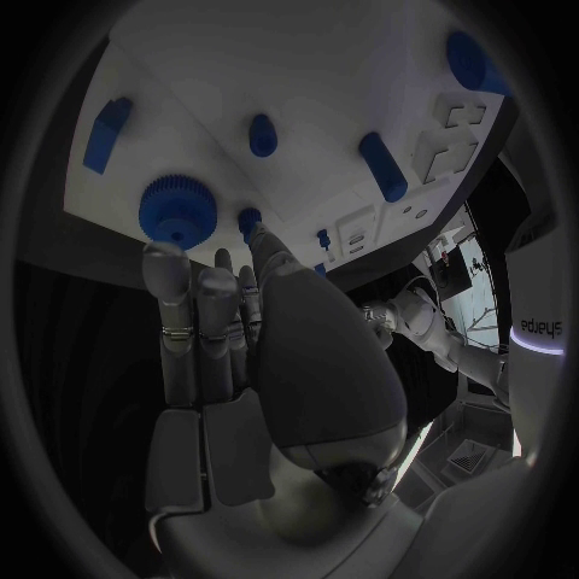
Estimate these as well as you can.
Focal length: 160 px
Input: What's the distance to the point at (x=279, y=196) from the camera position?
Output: 11.4 cm from the camera.
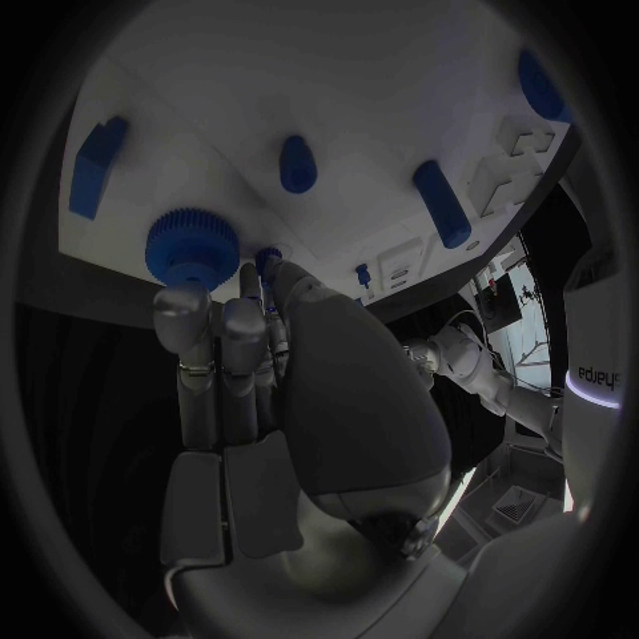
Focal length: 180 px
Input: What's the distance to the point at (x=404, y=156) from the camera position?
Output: 6.6 cm from the camera.
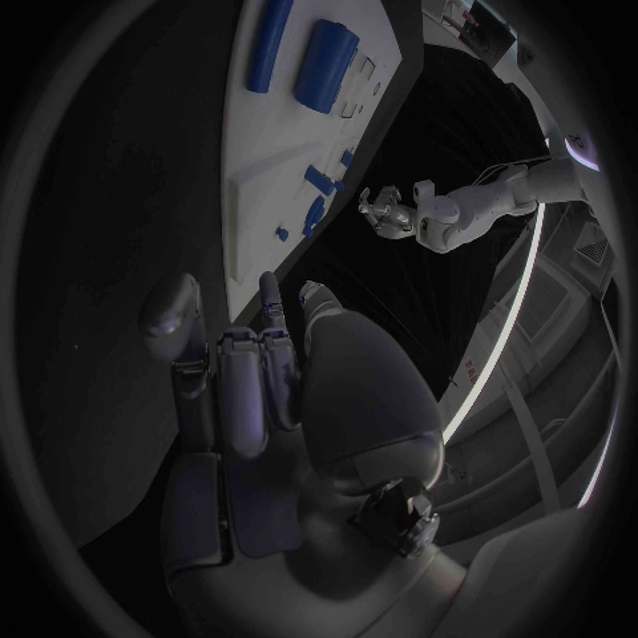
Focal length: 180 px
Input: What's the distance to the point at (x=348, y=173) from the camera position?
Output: 45.0 cm from the camera.
